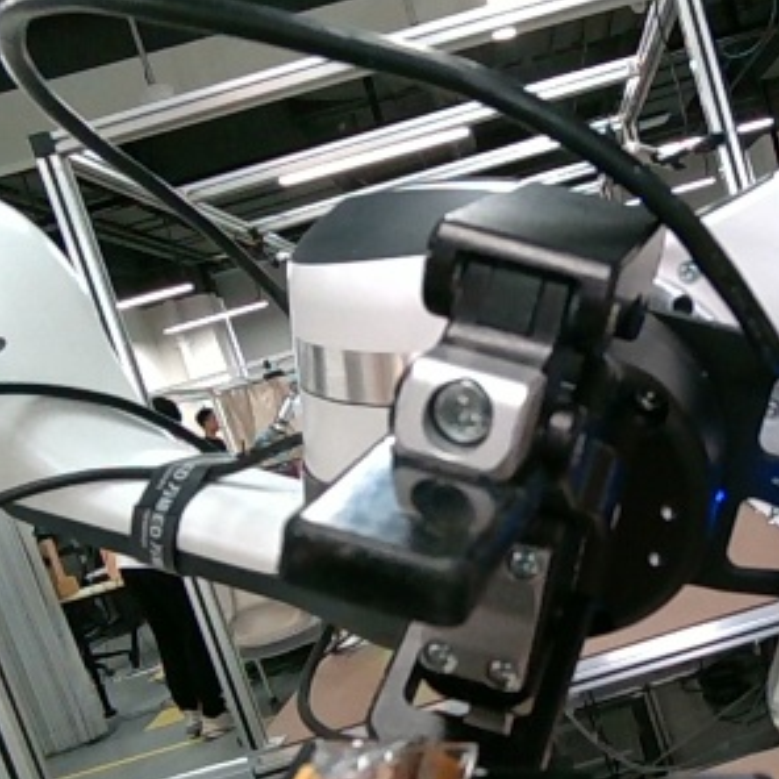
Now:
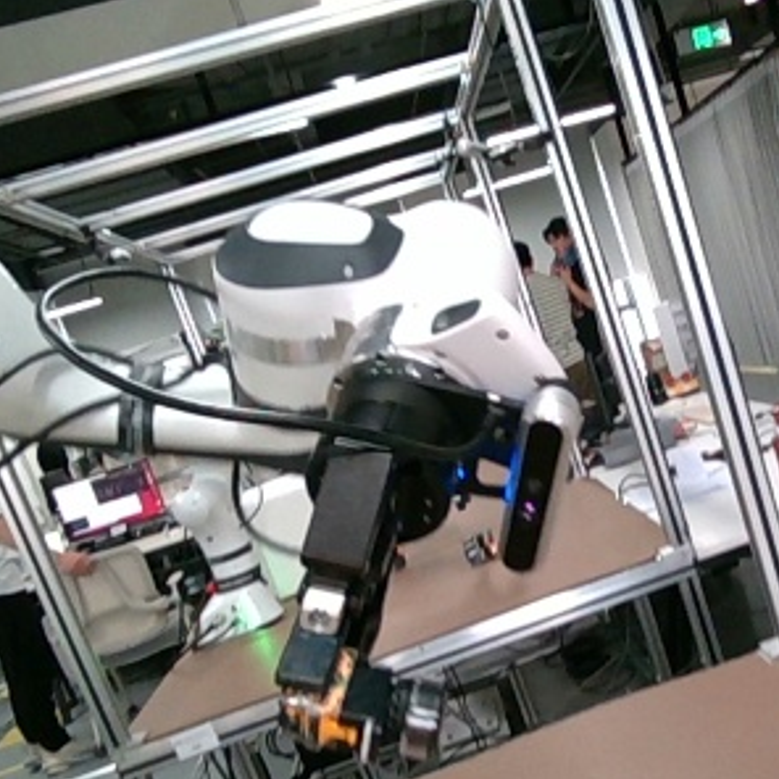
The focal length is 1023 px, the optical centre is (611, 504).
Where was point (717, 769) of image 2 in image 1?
out of view
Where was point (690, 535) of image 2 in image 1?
out of view
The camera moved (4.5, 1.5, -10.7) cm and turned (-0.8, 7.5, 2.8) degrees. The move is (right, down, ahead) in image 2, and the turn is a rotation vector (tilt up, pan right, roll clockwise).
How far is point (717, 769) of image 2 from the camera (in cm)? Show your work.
Same point in image 1: out of view, so can't triangulate
Depth: about 117.4 cm
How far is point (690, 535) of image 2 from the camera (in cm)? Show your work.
Same point in image 1: out of view, so can't triangulate
Depth: about 215.5 cm
